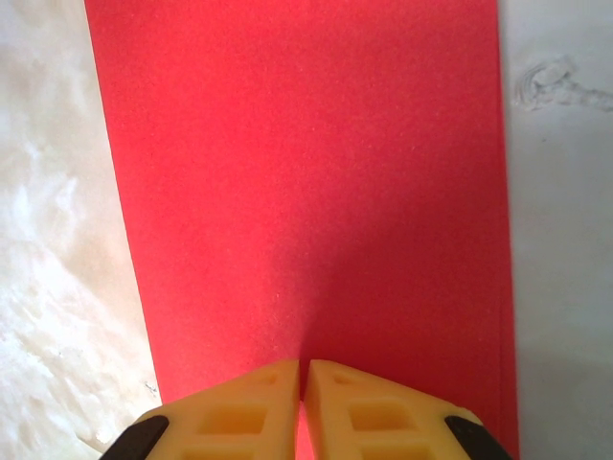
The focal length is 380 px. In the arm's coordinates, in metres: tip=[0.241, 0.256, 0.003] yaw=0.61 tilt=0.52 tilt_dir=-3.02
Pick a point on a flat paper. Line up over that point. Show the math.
Flat paper: at (306, 173)
Going straight down, the gripper lands at: (309, 376)
Gap right in the image ≈ 0.001 m
Gap up in the image ≈ 0.050 m
Image right, in the arm's axes = (cos(yaw), sin(yaw)) = (cos(0.61), sin(0.61)) = (0.820, 0.573)
Image up, in the arm's axes = (-sin(yaw), cos(yaw)) = (-0.573, 0.820)
Move = gap right × image right + gap up × image up = 0.001 × (0.820, 0.573) + 0.050 × (-0.573, 0.820) = (-0.028, 0.042) m
Goal = tip + move = (0.241, 0.256) + (-0.028, 0.042) = (0.213, 0.298) m
Length of the move = √((-0.028)² + 0.042²) = 0.050 m
Lined up before moving (within 0.02 m)? 0.050 ≥ 0.02, so no
